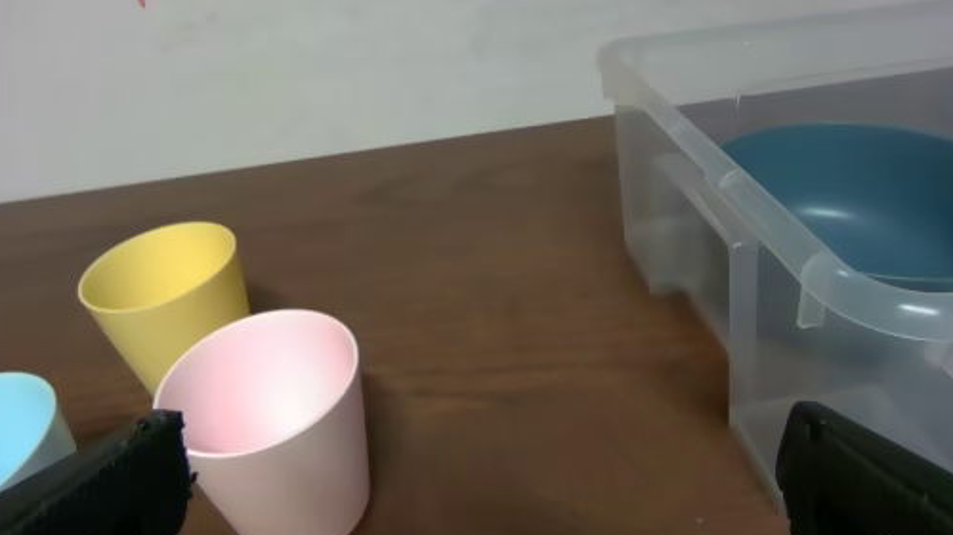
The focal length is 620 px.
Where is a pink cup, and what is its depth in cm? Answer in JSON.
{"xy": [260, 386], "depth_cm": 27.6}
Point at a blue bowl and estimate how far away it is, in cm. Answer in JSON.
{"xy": [934, 216], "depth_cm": 34.7}
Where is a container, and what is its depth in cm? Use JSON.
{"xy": [944, 367], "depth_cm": 18.6}
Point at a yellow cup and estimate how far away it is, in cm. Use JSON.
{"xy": [163, 276], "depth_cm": 34.3}
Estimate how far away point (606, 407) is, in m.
0.315
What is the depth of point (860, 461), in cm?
7.6
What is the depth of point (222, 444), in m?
0.260
